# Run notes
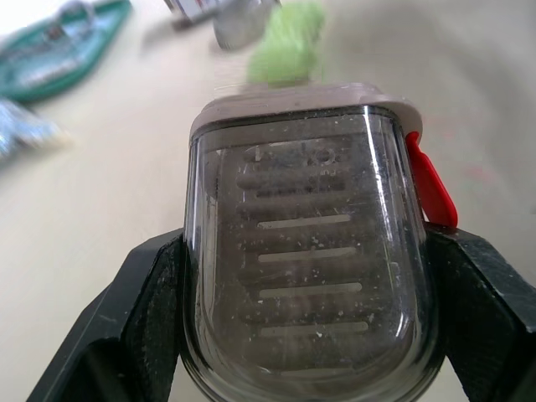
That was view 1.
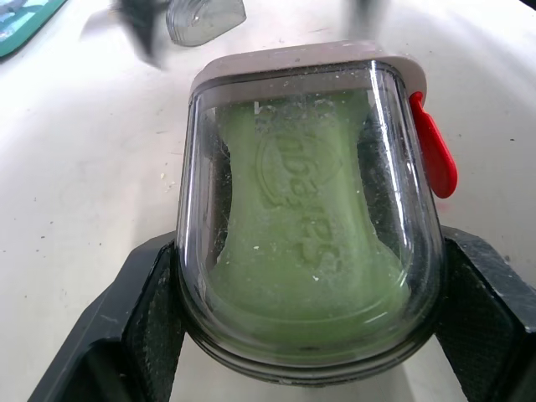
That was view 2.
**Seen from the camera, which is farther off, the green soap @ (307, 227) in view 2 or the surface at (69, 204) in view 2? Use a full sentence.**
Comparing how far the green soap @ (307, 227) in view 2 and the surface at (69, 204) in view 2 are from the camera, the farther is the surface at (69, 204) in view 2.

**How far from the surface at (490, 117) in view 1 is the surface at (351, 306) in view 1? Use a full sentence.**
The segment joining the surface at (351, 306) in view 1 and the surface at (490, 117) in view 1 has a length of 14.0 cm.

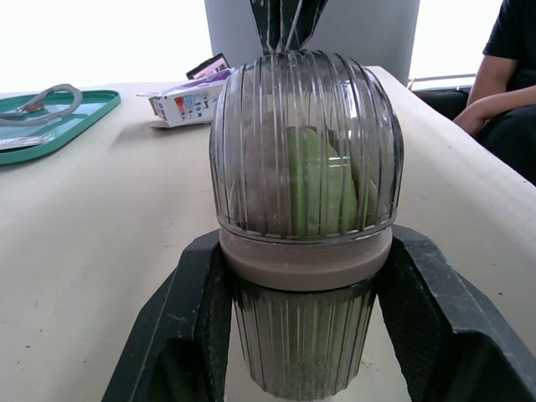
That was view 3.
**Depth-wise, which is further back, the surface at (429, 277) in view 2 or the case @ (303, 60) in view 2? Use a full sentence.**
Looking at the surface at (429, 277) in view 2 and the case @ (303, 60) in view 2, the one further back is the case @ (303, 60) in view 2.

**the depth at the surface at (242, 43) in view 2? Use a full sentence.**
From the lens, the surface at (242, 43) in view 2 is about 23.8 cm away.

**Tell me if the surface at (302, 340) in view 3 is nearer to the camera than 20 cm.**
Yes.

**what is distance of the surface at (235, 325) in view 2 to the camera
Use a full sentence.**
From where the picture was taken, the surface at (235, 325) in view 2 is about 6.9 cm away.

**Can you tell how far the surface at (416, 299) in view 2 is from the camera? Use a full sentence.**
From where the picture was taken, the surface at (416, 299) in view 2 is about 6.8 cm away.

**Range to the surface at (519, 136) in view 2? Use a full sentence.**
The z-distance from the camera to the surface at (519, 136) in view 2 is 13.8 cm.

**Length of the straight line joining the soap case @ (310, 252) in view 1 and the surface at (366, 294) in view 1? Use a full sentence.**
Measured point to point, the soap case @ (310, 252) in view 1 and the surface at (366, 294) in view 1 are 1.6 cm apart.

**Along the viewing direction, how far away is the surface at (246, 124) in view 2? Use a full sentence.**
The surface at (246, 124) in view 2 appears at a camera distance of 8.8 cm.

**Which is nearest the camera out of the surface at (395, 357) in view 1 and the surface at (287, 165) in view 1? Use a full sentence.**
For the surface at (395, 357) in view 1 versus the surface at (287, 165) in view 1, closer to the camera is the surface at (395, 357) in view 1.

